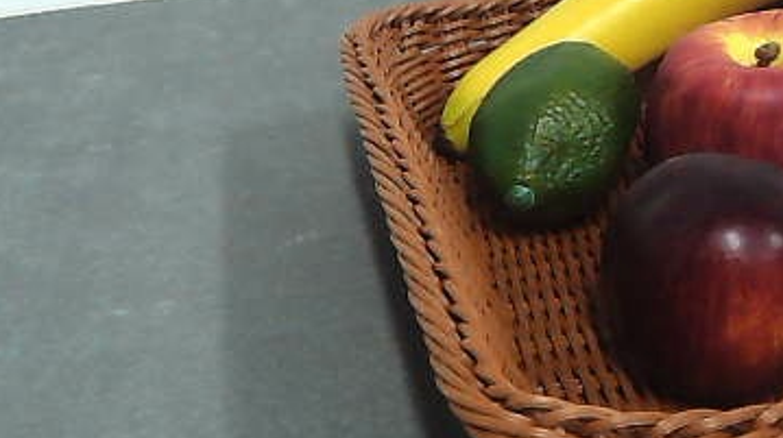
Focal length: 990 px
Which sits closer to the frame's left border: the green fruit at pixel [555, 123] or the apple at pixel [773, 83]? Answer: the green fruit
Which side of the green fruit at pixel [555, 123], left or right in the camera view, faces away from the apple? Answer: left
